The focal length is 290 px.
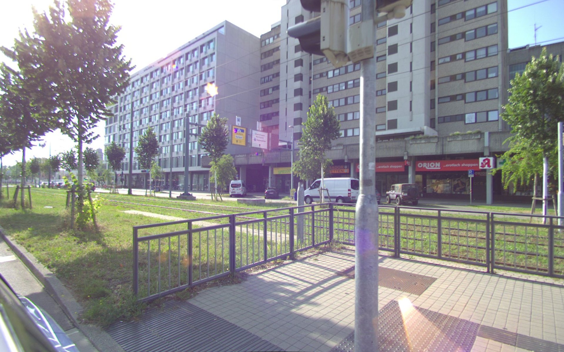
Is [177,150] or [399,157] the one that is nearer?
[399,157]

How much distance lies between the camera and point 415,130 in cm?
3724

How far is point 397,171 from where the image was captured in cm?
3384

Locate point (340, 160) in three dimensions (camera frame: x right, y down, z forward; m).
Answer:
(8.00, -1.80, 37.10)

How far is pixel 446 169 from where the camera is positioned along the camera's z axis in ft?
100.0

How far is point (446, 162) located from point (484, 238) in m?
25.3

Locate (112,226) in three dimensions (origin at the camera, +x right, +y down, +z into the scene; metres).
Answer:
(-5.43, 1.63, 9.62)

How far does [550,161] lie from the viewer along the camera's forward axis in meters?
19.7

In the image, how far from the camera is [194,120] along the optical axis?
2484 inches

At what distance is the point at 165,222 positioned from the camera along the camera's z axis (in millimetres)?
10623

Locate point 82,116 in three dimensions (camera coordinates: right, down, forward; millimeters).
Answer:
(-5455, -1589, 8212)

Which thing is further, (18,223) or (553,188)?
(553,188)

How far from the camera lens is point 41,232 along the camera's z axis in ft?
25.9

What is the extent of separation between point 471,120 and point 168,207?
39800mm

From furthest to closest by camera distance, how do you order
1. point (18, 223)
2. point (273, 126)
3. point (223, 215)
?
point (273, 126) > point (223, 215) > point (18, 223)

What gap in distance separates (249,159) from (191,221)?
38.0 metres

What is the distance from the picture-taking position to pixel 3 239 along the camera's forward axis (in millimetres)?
7095

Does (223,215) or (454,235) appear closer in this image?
(454,235)

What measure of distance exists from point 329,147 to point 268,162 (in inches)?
1106

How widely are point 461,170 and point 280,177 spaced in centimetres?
2964

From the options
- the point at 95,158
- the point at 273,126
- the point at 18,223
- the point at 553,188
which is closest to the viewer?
the point at 18,223

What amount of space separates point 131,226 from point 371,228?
25.7ft

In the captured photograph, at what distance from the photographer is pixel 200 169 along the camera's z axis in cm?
5989
